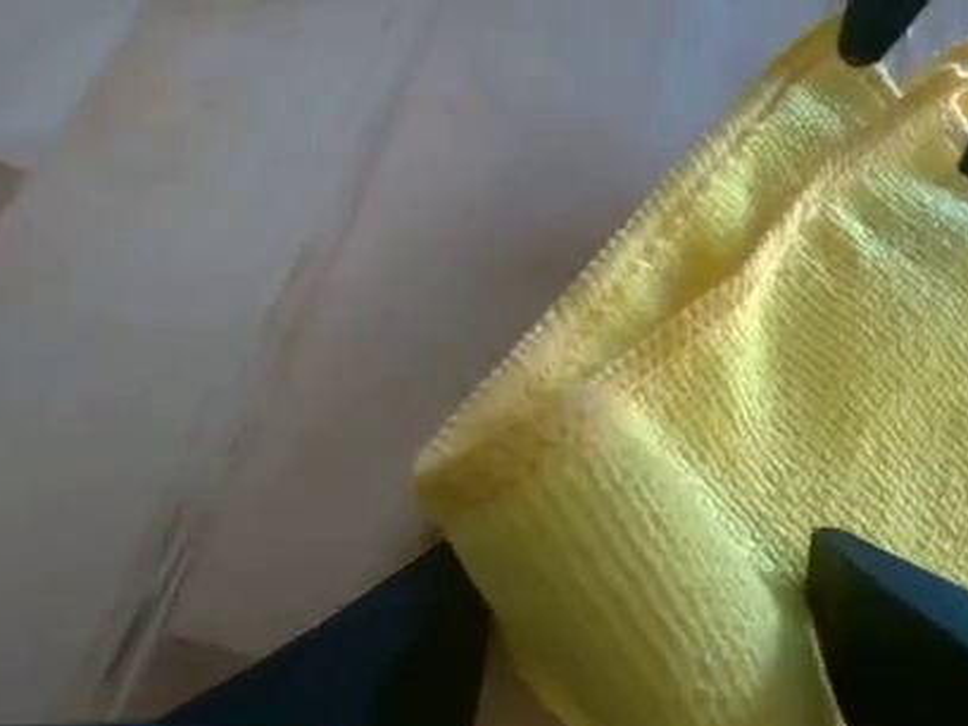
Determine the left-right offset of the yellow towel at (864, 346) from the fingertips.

3.8 centimeters right

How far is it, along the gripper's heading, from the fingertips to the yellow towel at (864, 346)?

3.4 centimeters

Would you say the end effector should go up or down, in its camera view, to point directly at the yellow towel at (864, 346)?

up

